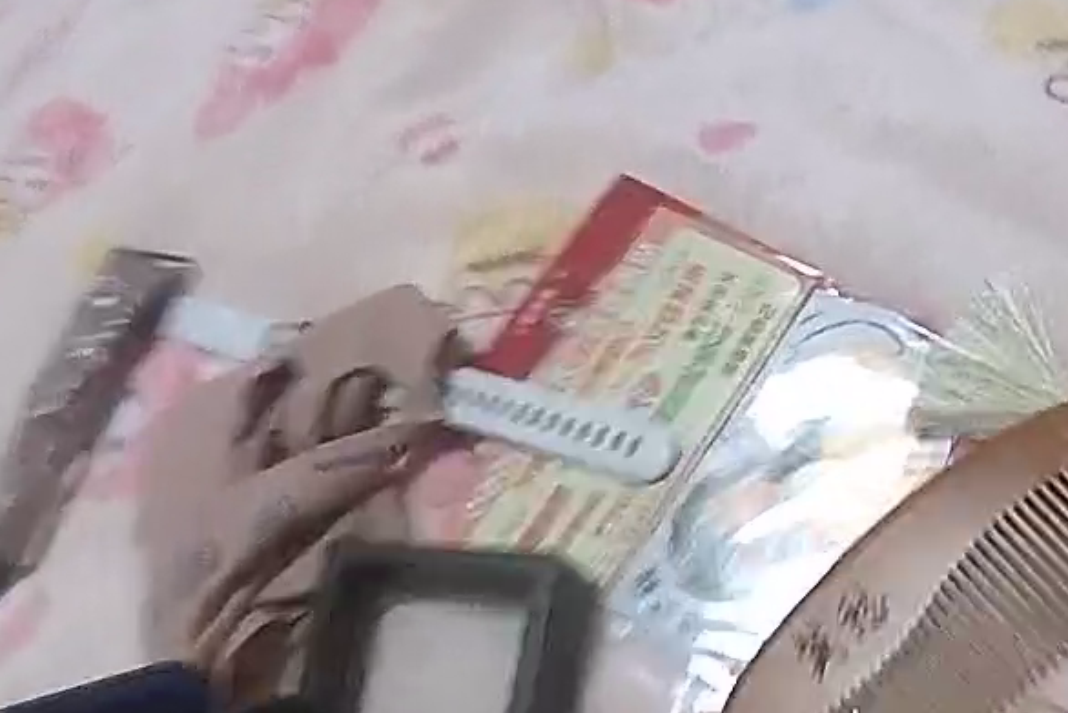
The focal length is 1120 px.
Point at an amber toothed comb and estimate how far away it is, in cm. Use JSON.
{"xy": [968, 620], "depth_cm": 21.8}
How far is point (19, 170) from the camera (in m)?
0.449
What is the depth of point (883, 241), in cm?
26.6
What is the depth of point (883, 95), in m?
0.289
